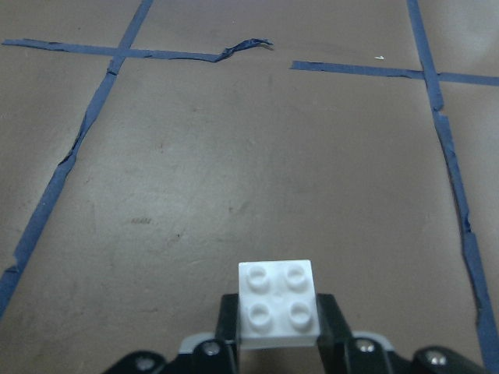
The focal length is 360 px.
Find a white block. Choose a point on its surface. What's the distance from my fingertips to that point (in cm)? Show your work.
Where the fingertips would meet: at (277, 317), depth ≈ 16.0 cm
White block: at (277, 307), depth ≈ 14.4 cm
Forward = object depth − fingertip depth = 14.4 − 16.0 = -1.6 cm
Right of the fingertips ≈ -0.1 cm
Down from the fingertips ≈ -1.0 cm
Straight-line distance = √(forward² + right² + down²) = √((-1.6)² + (-0.1)² + (-1.0)²) = 1.9 cm
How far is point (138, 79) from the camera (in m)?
0.271
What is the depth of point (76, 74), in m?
0.273
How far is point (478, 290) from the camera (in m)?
0.184
